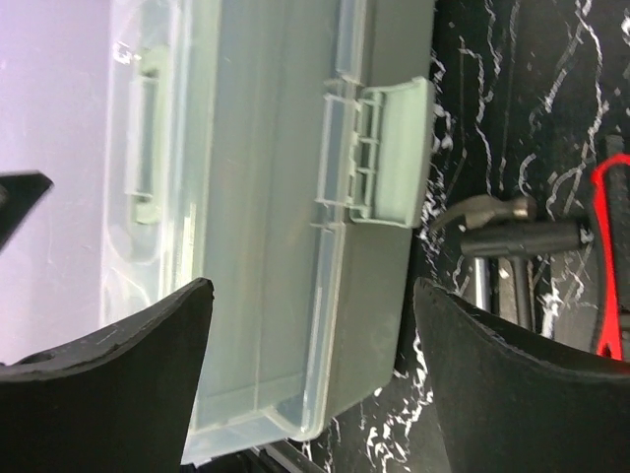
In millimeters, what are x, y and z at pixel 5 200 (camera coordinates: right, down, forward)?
(-206, -26, 250)

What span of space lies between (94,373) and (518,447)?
8.1 centimetres

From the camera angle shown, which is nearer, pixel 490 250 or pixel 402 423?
pixel 490 250

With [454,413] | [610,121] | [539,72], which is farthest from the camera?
[539,72]

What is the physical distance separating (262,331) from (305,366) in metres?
0.047

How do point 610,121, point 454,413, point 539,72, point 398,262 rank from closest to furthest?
1. point 454,413
2. point 610,121
3. point 539,72
4. point 398,262

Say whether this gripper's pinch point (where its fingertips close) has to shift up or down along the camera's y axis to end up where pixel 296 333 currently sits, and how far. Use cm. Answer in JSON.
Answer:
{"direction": "down", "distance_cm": 4.7}

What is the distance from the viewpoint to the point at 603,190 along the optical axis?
0.754ft

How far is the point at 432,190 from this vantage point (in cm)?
33.5

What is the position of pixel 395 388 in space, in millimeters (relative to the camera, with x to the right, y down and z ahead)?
(72, 140, 365)

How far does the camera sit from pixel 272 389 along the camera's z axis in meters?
0.269

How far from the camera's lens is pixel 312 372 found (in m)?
0.280

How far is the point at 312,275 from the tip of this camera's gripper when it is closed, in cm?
13.0

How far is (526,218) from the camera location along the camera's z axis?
261 mm

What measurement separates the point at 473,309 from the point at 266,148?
18.1cm

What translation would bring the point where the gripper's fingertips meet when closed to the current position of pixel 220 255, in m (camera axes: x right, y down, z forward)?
(-0.059, -0.010, 0.090)

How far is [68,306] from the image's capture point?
2.182 ft

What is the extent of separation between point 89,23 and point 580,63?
0.722 meters

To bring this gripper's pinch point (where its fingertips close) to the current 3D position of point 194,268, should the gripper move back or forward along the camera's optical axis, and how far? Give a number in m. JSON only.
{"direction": "forward", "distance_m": 0.080}

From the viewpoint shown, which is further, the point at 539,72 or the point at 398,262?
the point at 398,262

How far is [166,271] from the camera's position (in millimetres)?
238

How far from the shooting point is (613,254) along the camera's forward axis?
224 mm

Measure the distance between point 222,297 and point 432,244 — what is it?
187 millimetres

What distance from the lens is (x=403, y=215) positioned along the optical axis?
0.246 metres

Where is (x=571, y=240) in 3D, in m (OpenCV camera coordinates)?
(0.158, 0.000, 0.238)

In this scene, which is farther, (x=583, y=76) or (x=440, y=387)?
(x=583, y=76)

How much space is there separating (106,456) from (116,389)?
0.042ft
